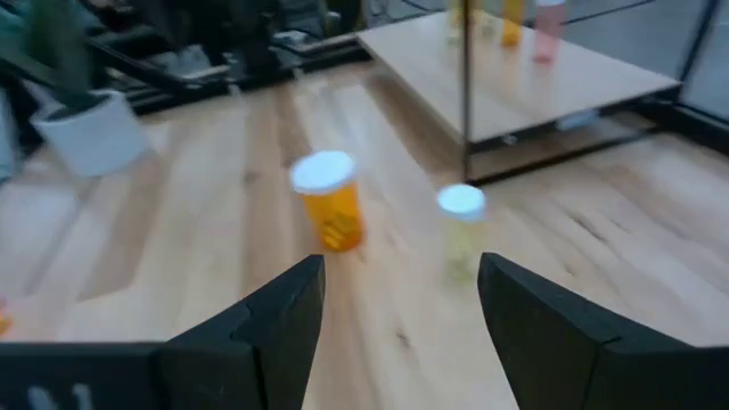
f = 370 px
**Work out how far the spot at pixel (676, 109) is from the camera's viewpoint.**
Approx. 0.326 m

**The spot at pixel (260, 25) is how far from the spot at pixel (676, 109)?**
Approx. 0.543 m

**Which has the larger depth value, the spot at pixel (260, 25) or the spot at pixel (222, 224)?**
The spot at pixel (260, 25)

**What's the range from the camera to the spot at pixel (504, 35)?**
Approx. 0.443 m

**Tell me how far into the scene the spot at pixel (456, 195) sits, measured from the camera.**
Approx. 0.222 m

